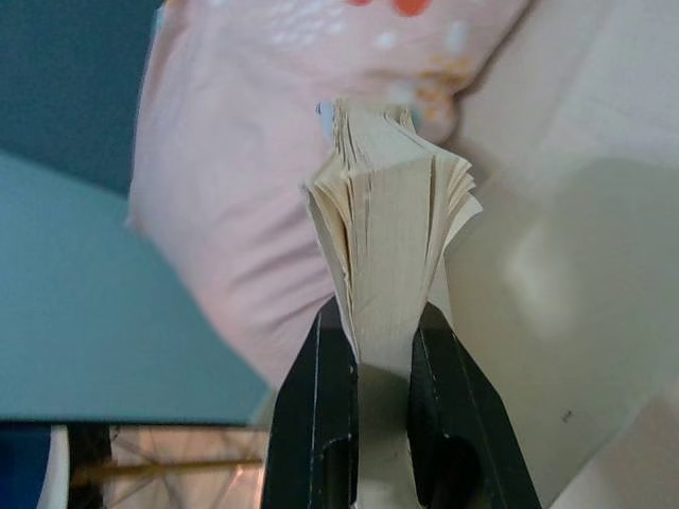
> please estimate depth for the spot at pixel <413, 242>
Use centimeters.
7.8 centimeters
> What's the as-the-crow-flies distance from the fanned pages near <387, 234> to the spot at pixel <413, 242>, in centimeters?
0.5 centimeters
> Could you check if the spot at pixel <472, 144> is closer to the camera than 20 centimeters?
no
> How far are the spot at pixel <404, 17> and the spot at pixel <215, 265> from each other, in centimeters?
21.5 centimeters
> Guess how far the spot at pixel <241, 419> is from the lens. Use centimeters.
100.3 centimeters
> Where along the depth axis is the fanned pages near <387, 234>, counting from the camera, in centimeters?
7.7 centimeters
> How far from the camera would you say the spot at pixel <163, 41> is, in centimeters?
34.0 centimeters
